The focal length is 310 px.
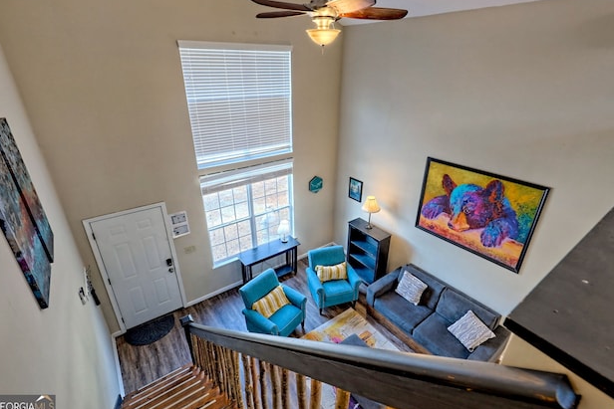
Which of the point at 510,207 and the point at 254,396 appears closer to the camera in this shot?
the point at 254,396

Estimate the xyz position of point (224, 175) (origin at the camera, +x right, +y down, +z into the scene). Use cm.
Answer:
(-130, -46, 498)

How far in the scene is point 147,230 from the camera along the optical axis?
4595 millimetres

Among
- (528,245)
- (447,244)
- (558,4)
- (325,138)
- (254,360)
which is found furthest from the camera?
(325,138)

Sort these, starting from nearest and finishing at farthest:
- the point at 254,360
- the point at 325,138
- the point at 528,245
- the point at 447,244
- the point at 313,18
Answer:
1. the point at 254,360
2. the point at 313,18
3. the point at 528,245
4. the point at 447,244
5. the point at 325,138

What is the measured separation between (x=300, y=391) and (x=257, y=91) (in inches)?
177

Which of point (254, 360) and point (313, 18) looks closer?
point (254, 360)

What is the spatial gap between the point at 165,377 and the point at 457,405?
453 cm

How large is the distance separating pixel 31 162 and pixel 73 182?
0.89m

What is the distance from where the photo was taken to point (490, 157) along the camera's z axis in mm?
3899

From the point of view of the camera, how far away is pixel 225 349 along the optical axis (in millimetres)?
2071

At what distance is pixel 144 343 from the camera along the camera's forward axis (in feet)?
15.7

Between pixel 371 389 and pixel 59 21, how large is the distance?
444 cm

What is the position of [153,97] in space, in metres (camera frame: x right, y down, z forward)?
(-1.96, -1.38, 4.03)

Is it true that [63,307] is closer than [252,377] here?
No

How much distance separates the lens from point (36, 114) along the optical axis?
3458 millimetres

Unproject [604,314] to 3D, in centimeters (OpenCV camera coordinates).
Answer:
(47, 17, 49)

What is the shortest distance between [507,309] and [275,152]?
421 centimetres

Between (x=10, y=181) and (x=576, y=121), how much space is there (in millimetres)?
4891

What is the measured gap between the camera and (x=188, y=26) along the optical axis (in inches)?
157

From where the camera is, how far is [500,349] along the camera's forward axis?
402 cm

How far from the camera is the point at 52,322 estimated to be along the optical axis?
6.89ft

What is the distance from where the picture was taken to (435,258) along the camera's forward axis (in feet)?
16.1
